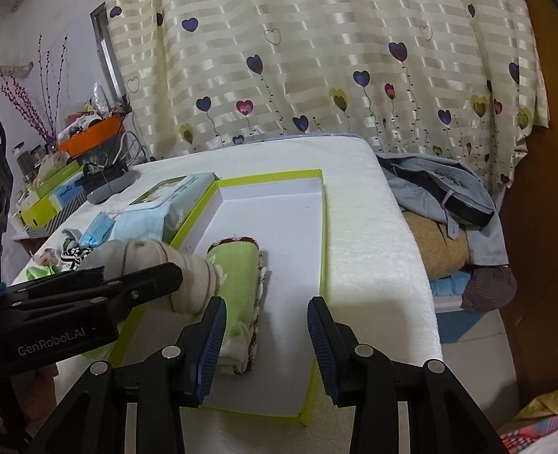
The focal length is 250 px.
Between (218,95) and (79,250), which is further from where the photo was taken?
(218,95)

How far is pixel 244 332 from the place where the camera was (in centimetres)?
14.8

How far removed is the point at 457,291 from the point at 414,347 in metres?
0.508

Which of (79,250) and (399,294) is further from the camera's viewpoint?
(79,250)

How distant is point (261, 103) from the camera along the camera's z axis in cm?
69.7

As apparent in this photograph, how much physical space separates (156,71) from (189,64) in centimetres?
10.3

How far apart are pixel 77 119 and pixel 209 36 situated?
0.609 m

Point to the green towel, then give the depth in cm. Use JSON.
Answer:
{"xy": [237, 289], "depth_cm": 17.1}

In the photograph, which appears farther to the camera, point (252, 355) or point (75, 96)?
point (75, 96)

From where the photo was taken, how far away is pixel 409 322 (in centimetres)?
16.2

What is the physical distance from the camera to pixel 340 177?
363 millimetres

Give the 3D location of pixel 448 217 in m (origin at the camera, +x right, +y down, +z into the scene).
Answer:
(0.384, -0.026, 0.469)

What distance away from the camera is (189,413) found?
0.431ft

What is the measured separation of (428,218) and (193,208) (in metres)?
0.499

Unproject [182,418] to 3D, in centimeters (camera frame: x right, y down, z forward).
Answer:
(-6.7, 13.5, 12.8)

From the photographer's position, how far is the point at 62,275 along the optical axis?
0.126 meters

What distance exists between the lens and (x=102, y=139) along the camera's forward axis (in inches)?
28.73

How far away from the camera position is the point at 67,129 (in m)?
0.668
